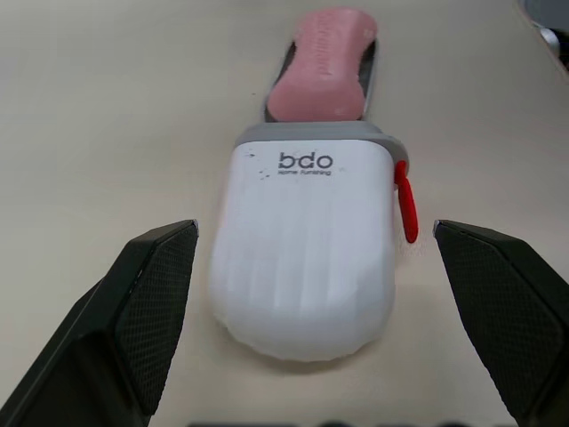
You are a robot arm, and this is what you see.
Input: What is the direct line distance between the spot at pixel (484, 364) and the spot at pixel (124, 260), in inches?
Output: 3.2 inches
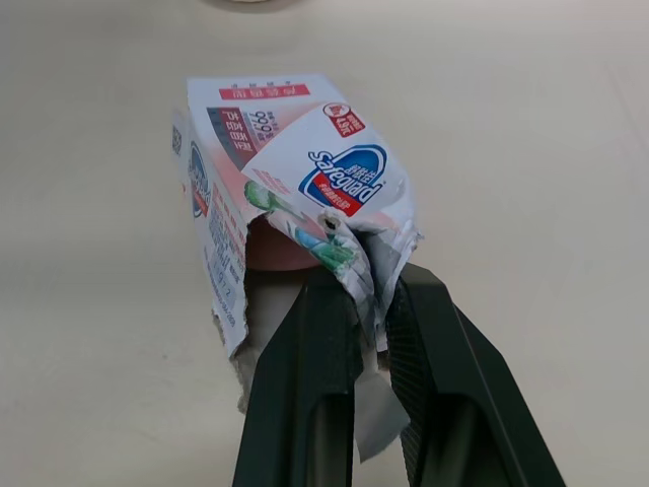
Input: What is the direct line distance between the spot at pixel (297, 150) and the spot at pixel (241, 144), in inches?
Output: 0.7 inches
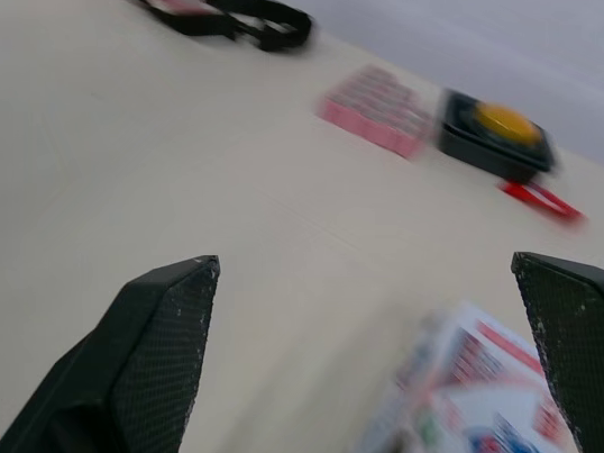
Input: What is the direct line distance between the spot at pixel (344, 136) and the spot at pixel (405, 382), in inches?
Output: 9.5 inches
